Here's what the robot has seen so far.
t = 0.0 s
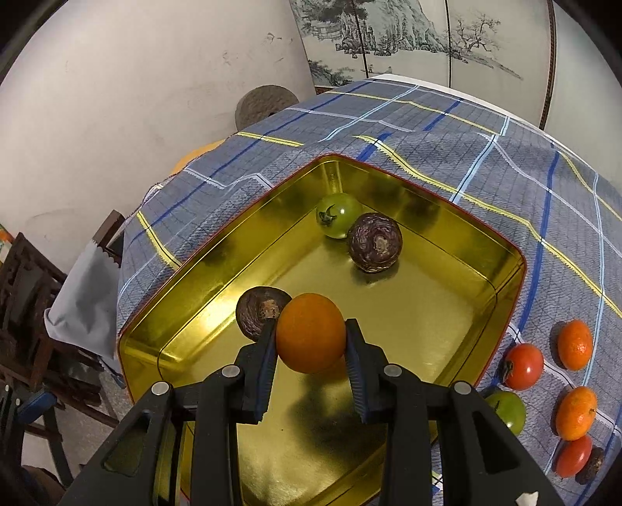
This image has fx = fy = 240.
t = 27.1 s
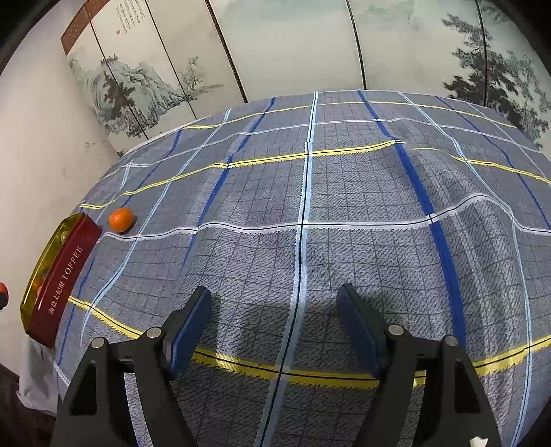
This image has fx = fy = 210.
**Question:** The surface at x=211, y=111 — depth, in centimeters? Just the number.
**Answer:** 95.2

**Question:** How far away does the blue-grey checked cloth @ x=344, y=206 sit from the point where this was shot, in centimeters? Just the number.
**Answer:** 16.4

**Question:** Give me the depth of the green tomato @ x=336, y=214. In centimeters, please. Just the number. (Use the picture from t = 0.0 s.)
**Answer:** 17.0

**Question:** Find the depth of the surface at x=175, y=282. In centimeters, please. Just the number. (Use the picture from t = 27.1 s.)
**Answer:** 16.1

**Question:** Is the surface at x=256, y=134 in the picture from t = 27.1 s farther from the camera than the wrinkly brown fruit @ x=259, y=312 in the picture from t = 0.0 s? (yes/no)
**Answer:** yes

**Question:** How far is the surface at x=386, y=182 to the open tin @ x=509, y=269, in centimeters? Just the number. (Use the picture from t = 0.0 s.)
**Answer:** 10.8

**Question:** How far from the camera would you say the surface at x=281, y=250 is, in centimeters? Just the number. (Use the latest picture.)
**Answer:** 15.3

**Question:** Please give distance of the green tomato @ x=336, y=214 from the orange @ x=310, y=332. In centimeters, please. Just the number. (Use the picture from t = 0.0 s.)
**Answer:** 9.7

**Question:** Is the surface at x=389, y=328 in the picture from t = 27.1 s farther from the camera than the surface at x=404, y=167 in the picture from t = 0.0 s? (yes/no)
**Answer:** no

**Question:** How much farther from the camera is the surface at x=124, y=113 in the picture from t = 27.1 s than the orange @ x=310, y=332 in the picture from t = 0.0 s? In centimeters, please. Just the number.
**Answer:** 97.8

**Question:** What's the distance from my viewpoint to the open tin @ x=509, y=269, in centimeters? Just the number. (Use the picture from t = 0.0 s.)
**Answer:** 11.3

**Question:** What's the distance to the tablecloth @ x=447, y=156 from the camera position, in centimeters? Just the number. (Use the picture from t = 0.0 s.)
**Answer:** 21.1

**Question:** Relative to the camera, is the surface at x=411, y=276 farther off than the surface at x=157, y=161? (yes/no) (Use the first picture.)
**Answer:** no

